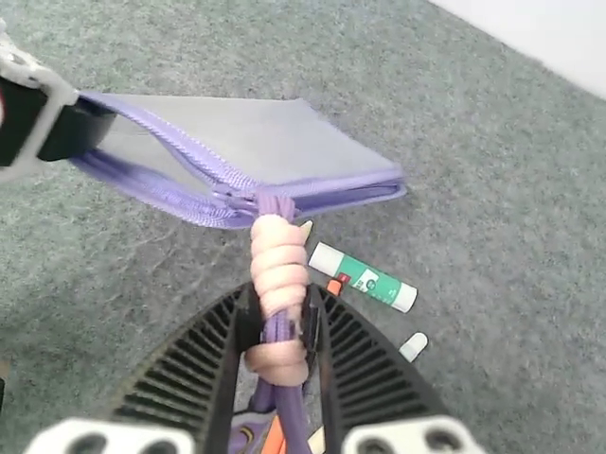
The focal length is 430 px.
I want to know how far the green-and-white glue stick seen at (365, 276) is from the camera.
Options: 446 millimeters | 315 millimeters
315 millimeters

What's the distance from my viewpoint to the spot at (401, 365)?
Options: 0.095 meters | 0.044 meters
0.095 meters

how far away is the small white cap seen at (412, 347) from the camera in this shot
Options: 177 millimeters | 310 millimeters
310 millimeters

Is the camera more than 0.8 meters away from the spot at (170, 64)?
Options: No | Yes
No

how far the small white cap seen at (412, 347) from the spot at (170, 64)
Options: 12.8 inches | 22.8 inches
12.8 inches

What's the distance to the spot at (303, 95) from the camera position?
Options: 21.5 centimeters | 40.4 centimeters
40.4 centimeters

